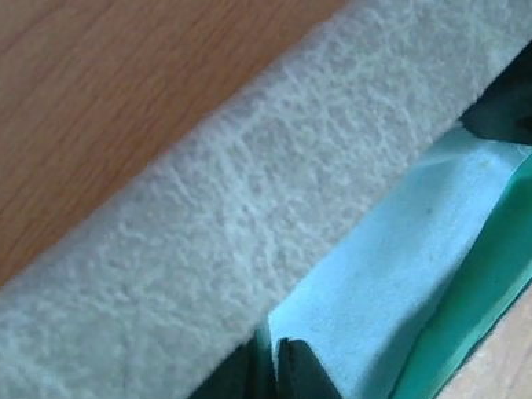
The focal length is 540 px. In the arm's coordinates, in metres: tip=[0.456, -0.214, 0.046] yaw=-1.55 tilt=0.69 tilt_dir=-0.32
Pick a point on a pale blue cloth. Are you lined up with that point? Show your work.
Pale blue cloth: pixel (422, 245)
Going straight down, the gripper lands at: (260, 374)
Error right in the image: about 0.050 m
Error up in the image: about 0.026 m
Image right, in the arm's axes = (cos(yaw), sin(yaw)) = (cos(-1.55), sin(-1.55)) = (0.021, -1.000)
Image up, in the arm's axes = (-sin(yaw), cos(yaw)) = (1.000, 0.021)
Move = error right * image right + error up * image up = 0.050 * (0.021, -1.000) + 0.026 * (1.000, 0.021) = (0.027, -0.049) m
Target = tip + move = (0.456, -0.214) + (0.027, -0.049) = (0.483, -0.263) m
Distance to move = sqrt(0.027^2 + (-0.049)^2) = 0.056 m
Lined up (within 0.02 m)? 0.056 >= 0.02, so no
